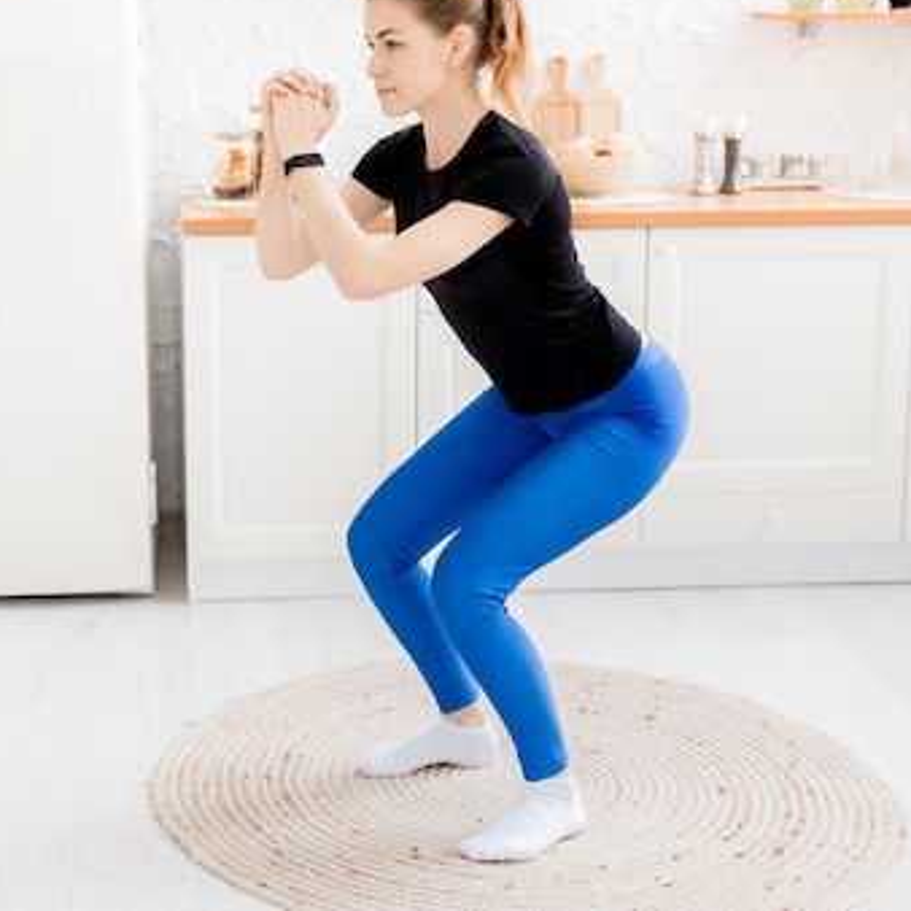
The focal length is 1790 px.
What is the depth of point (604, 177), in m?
3.828
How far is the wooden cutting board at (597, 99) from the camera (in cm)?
414.5
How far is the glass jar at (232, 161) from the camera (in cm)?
389.5
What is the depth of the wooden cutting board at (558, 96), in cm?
414.8
